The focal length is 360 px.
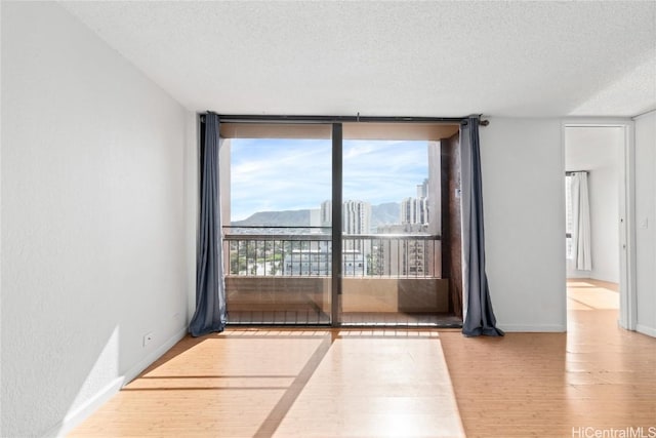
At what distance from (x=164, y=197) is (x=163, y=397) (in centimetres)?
172

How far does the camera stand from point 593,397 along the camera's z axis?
2525 mm

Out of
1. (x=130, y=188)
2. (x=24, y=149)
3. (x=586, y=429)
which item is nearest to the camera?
(x=24, y=149)

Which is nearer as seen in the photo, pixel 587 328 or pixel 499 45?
pixel 499 45

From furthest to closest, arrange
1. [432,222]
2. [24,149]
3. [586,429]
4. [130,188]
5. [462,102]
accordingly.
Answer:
1. [432,222]
2. [462,102]
3. [130,188]
4. [586,429]
5. [24,149]

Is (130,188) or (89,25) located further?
(130,188)

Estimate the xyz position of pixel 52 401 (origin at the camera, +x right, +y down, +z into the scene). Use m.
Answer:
(-1.51, 1.00, 1.98)

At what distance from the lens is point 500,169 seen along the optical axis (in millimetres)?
4117

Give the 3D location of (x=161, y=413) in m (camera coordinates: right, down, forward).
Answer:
(-1.07, 1.25, 2.32)

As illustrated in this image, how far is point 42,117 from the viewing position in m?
1.89

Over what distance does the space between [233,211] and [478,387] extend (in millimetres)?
2996

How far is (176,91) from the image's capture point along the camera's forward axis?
3.35 meters

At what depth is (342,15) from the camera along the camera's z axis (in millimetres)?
2084

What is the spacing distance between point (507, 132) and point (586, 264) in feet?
16.0

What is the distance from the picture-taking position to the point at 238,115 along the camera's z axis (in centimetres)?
406

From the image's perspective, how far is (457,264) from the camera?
4195 millimetres

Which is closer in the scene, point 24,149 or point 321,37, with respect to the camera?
point 24,149

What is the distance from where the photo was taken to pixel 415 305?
4242mm

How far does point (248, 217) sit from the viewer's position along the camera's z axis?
13.8ft

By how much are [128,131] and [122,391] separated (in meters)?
1.90

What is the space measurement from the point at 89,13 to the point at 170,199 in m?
1.75

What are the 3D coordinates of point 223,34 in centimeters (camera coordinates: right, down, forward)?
(-66, -117, 229)

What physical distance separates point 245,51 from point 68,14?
40.1 inches
